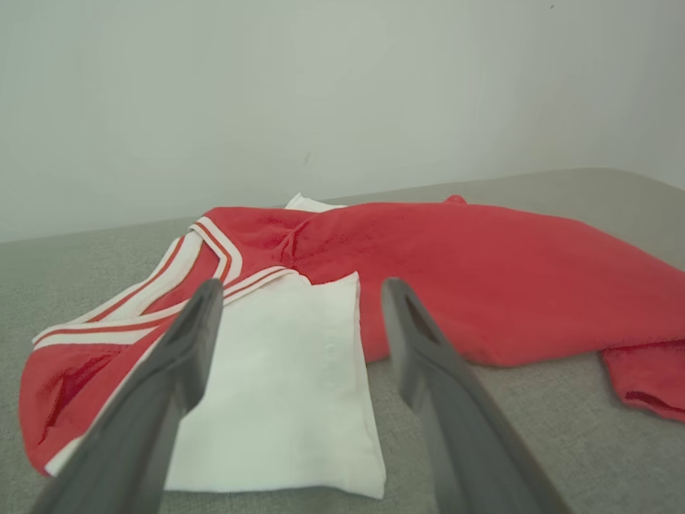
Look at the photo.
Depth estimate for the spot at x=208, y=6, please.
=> 421 mm
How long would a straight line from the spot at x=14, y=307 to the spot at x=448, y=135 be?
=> 605 mm
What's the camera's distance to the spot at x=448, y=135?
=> 646 mm
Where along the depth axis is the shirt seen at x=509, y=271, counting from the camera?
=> 269 mm
